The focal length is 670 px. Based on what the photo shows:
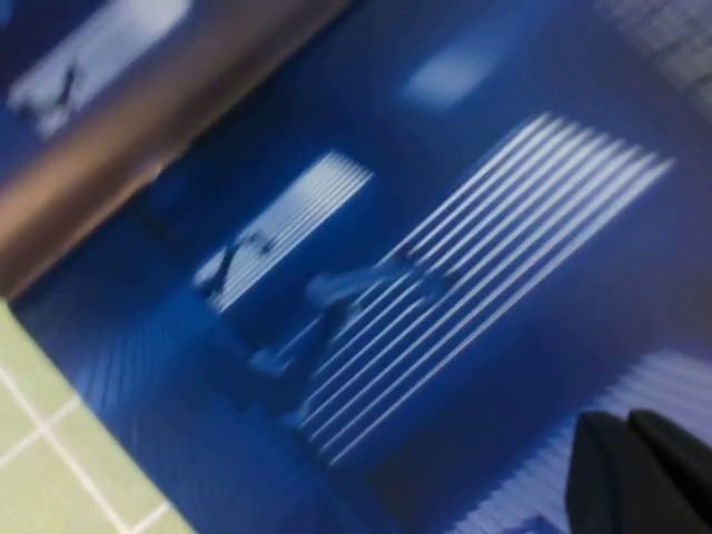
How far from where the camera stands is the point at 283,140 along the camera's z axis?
24.1 centimetres

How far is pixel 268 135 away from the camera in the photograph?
0.792 ft

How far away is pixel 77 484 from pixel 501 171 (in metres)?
0.186

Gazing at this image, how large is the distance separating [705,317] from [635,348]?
0.086ft

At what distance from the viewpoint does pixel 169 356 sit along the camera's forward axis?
234mm

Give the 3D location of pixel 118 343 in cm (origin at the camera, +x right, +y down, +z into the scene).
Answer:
(-8.2, 2.1, 23.7)

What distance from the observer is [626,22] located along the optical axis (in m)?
0.237

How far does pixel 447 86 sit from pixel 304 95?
0.168 feet

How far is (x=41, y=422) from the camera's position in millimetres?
247

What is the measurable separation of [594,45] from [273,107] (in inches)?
4.52

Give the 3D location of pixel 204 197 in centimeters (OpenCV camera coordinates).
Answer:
(-5.3, -3.0, 24.0)

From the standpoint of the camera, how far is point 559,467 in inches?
8.67

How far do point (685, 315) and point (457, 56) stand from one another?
11.8cm

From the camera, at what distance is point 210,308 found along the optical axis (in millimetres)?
234

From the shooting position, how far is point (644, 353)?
22.4cm

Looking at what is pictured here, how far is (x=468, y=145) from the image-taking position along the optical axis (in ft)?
0.774

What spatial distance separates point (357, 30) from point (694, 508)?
20.4 centimetres

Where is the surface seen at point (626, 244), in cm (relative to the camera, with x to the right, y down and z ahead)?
(9.1, -1.3, 22.7)
